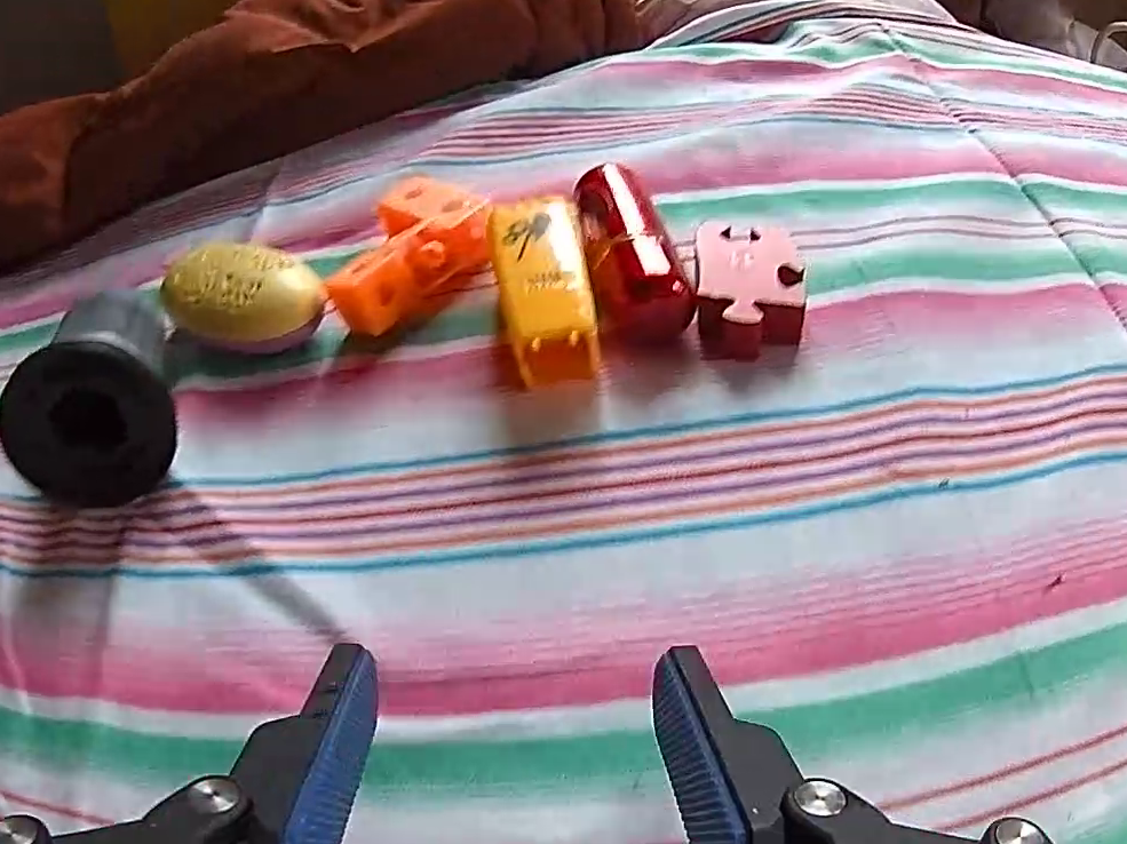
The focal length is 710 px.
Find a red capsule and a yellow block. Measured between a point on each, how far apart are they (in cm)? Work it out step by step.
Red capsule: pixel (633, 254), depth: about 19.1 cm
Yellow block: pixel (547, 294), depth: about 18.0 cm
Difference in the image plane: about 3.0 cm
Depth difference = 19.1 - 18.0 = 1.1 cm
Straight-line distance = sqrt(difference in the image plane^2 + depth difference^2) = sqrt(3.0^2 + 1.1^2) = 3.2 cm
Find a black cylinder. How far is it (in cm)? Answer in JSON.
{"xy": [89, 420], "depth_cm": 18.4}
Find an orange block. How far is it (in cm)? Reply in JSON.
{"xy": [415, 254], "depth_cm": 21.4}
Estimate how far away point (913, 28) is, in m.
0.298
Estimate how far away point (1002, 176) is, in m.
0.220
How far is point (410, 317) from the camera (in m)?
0.226
